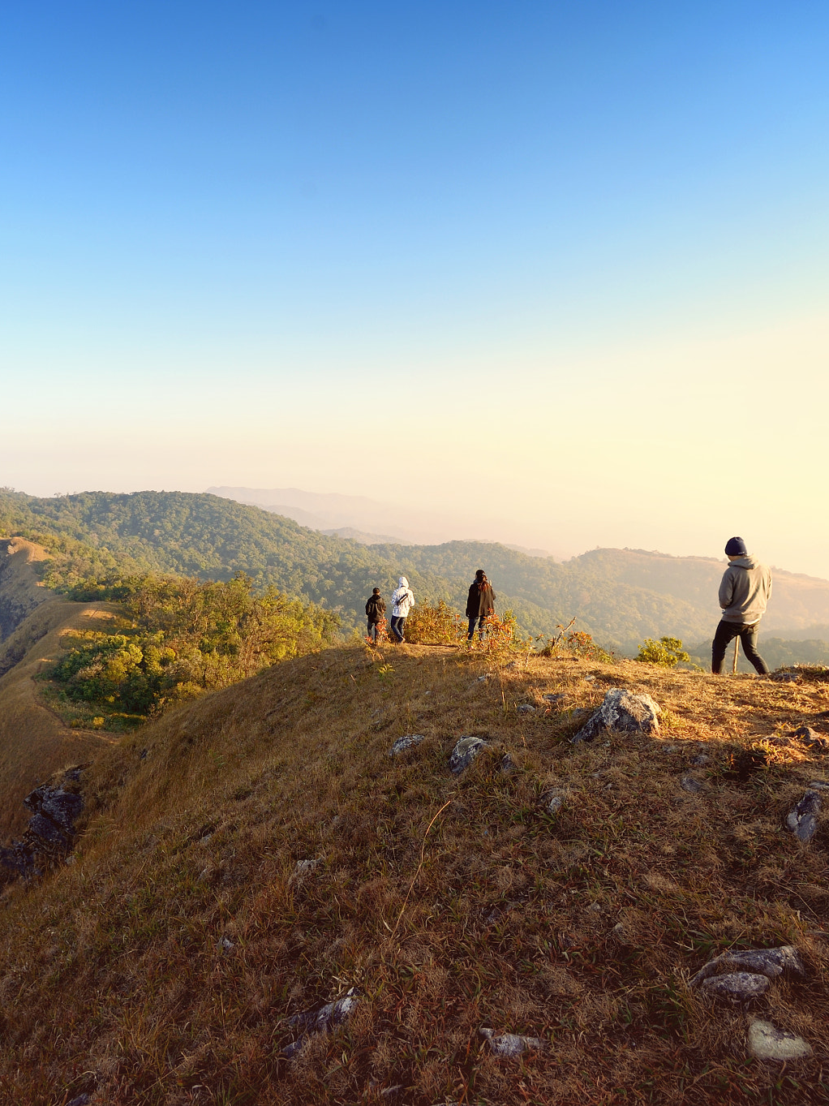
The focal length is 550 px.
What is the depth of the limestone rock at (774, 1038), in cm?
333.8
